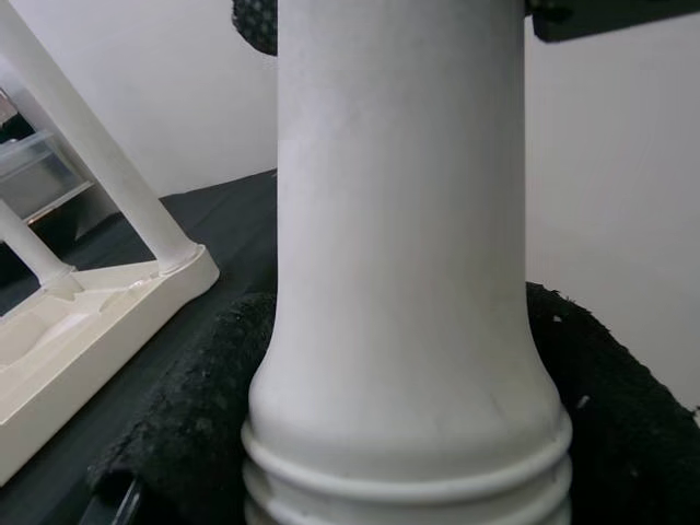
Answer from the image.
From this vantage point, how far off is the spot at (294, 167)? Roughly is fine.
6cm.
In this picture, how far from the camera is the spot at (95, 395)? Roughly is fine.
Looks like 33cm.
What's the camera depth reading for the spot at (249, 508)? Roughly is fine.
Around 6cm.
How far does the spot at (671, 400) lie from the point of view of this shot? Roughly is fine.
The depth is 6cm.
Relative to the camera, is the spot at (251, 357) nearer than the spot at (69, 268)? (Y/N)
Y.
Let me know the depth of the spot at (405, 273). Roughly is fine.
That's 6cm.
